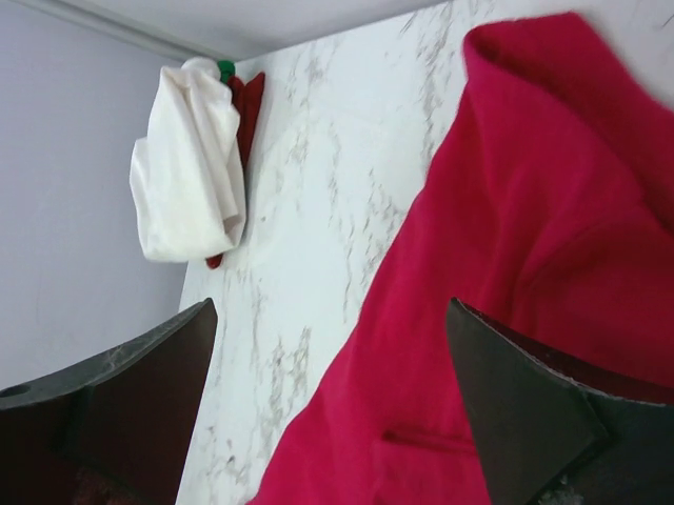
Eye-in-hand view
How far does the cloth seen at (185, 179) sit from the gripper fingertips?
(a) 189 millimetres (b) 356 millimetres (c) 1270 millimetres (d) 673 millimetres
(b)
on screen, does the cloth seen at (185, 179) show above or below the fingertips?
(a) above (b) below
(a)
